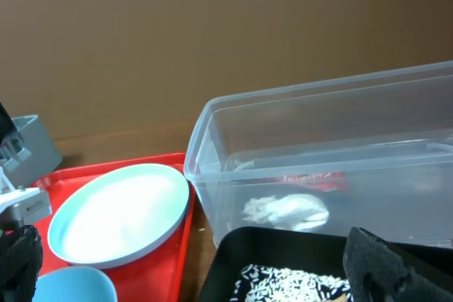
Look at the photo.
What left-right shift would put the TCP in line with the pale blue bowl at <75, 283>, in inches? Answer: Left by 4.2 in.
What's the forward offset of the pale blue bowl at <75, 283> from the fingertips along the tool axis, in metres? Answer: 0.124 m.
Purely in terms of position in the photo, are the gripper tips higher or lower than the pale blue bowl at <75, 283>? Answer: Higher.
